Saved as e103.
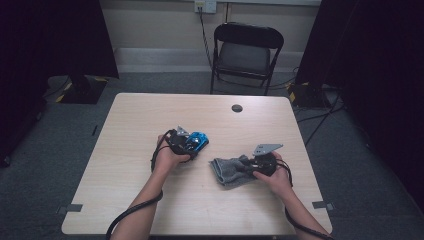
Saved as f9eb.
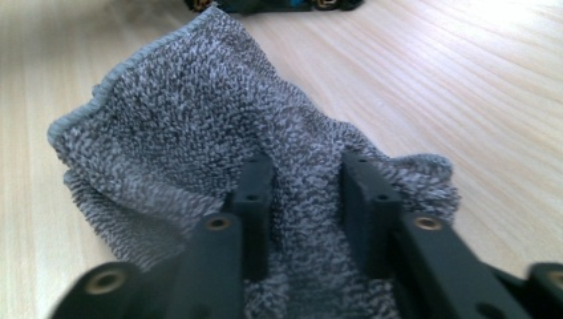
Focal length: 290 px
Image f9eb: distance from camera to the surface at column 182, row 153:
11.3 cm
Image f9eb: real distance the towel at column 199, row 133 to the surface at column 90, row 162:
3.9 cm
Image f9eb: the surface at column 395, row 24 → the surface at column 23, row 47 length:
28.2 cm
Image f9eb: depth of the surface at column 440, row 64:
15.9 cm
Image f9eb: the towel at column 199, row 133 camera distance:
11.3 cm
